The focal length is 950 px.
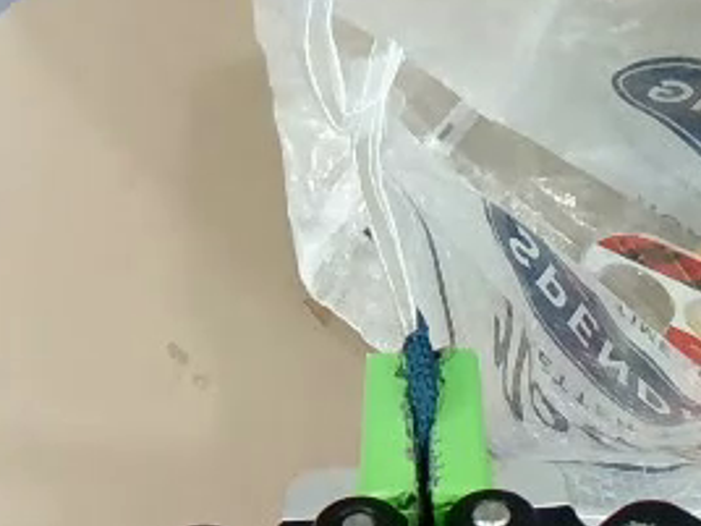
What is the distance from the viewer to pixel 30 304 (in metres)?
0.380

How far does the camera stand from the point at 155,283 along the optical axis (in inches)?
15.04

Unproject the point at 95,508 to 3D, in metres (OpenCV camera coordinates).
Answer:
(-0.104, 0.100, 0.367)

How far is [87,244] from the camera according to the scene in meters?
0.384

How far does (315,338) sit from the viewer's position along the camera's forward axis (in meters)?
0.380

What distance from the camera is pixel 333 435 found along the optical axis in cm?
37.3

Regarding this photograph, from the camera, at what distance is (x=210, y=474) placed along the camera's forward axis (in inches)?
14.58

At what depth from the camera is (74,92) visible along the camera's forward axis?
394mm

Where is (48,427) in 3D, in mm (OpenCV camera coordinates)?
(-124, 68, 372)

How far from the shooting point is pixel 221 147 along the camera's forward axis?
1.284ft

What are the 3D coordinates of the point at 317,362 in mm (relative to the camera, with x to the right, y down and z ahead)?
(-13, 40, 378)

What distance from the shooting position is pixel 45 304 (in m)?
0.380
